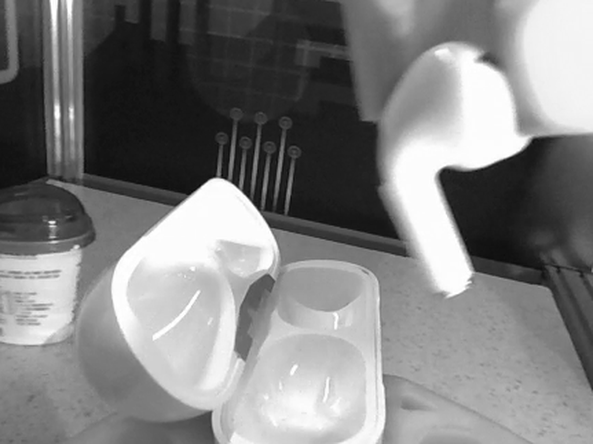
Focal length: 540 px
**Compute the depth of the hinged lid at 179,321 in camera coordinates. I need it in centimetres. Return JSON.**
{"result_cm": 6.7}

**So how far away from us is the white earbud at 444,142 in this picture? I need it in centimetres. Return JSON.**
{"result_cm": 6.5}

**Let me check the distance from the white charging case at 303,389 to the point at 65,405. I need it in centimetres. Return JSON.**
{"result_cm": 36.4}

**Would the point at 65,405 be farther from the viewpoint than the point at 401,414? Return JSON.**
{"result": true}

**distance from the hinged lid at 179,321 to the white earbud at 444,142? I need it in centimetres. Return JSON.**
{"result_cm": 4.0}

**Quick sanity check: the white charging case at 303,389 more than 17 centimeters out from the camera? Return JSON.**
{"result": false}

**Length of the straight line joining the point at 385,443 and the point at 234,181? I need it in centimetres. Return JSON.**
{"result_cm": 74.6}

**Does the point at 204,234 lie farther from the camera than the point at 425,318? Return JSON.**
{"result": false}

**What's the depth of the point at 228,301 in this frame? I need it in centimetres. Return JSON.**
{"result_cm": 8.0}

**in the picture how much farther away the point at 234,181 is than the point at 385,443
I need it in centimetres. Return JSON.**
{"result_cm": 73.3}

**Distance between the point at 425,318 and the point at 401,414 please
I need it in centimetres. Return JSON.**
{"result_cm": 49.5}

